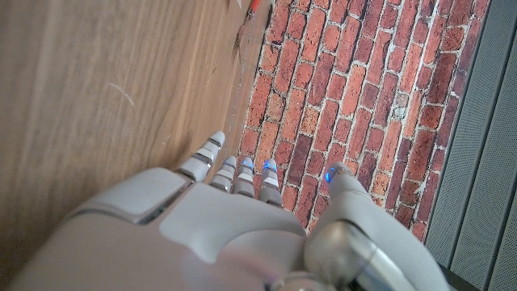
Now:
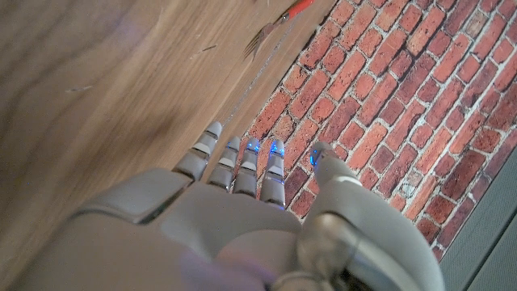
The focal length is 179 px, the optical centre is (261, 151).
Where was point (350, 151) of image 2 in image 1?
[339, 101]
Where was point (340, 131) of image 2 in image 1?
[325, 87]
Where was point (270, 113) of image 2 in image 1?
[259, 98]
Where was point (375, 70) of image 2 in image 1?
[336, 19]
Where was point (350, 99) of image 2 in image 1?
[324, 55]
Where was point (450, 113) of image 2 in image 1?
[414, 28]
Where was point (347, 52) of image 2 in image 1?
[306, 13]
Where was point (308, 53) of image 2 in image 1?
[273, 29]
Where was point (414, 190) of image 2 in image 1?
[404, 110]
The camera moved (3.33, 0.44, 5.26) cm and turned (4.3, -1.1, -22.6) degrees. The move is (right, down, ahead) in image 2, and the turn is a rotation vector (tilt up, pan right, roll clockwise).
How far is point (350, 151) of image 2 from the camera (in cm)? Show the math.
Match in image 1: (339, 101)
Lens distortion: small
Corrected for the turn = (339, 101) rotated by (-4.3, 1.1, 22.6) degrees = (353, 149)
Disparity in x = 353 - 350 = 3 px, too small to triangulate
Depth by eye ~ 64.0 cm
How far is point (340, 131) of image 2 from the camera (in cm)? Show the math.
Match in image 1: (325, 87)
Lens distortion: small
Corrected for the turn = (325, 87) rotated by (-4.3, 1.1, 22.6) degrees = (345, 131)
Disparity in x = 345 - 340 = 5 px, too small to triangulate
Depth by eye ~ 64.0 cm
